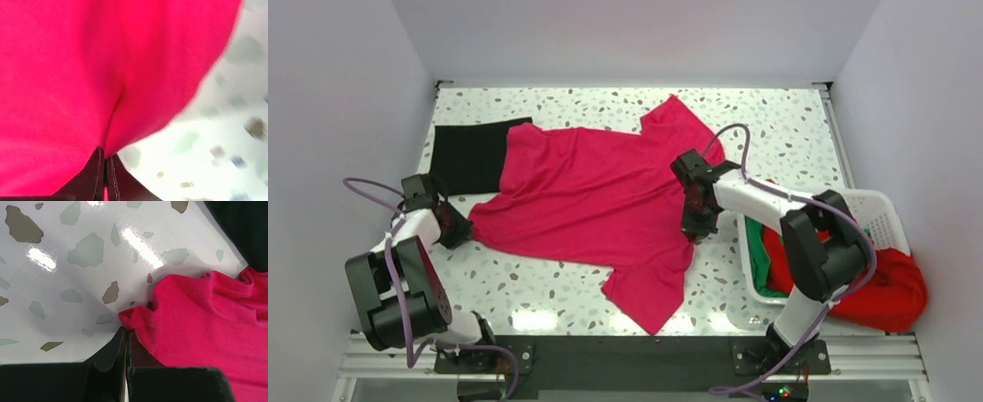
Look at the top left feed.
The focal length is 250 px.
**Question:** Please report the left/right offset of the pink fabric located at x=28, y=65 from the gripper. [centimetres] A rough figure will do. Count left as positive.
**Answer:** 4

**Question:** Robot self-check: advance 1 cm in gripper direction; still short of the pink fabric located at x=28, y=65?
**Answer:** Yep.

